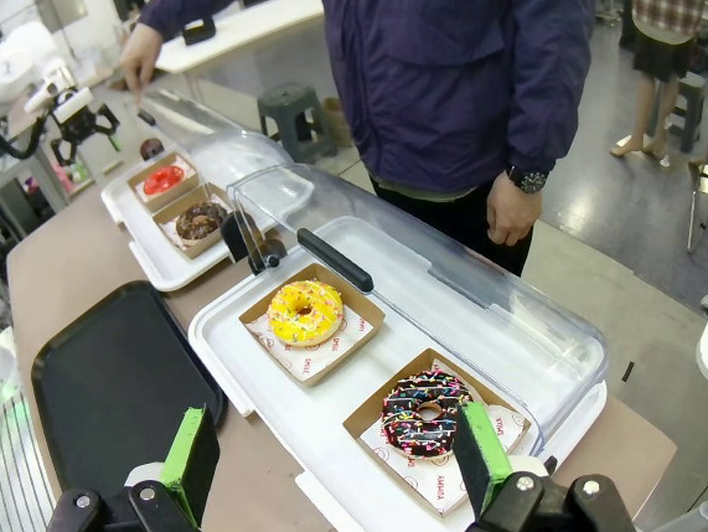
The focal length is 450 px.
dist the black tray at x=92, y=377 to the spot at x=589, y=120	276 cm
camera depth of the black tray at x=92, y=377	57 cm
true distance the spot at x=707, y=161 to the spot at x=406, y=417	227 cm
